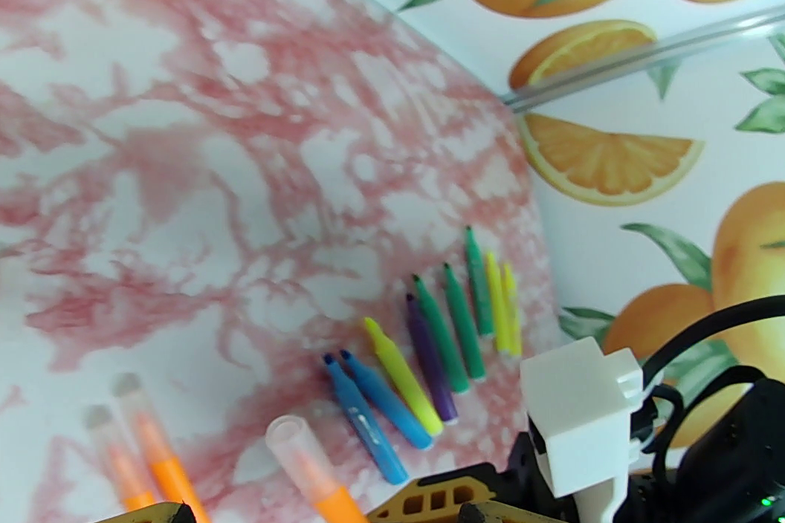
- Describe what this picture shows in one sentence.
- A row of small colored markers lies on a red and white marbled surface, with robot gripper parts at the bottom and a fruit-patterned covering to the right.
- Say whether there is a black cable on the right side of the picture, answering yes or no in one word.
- Yes
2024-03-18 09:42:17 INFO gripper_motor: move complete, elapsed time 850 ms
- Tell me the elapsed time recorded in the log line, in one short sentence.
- The elapsed time was 850 ms.
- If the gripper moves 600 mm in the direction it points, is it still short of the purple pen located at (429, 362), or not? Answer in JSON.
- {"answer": false}
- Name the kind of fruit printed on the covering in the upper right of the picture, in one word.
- Orange
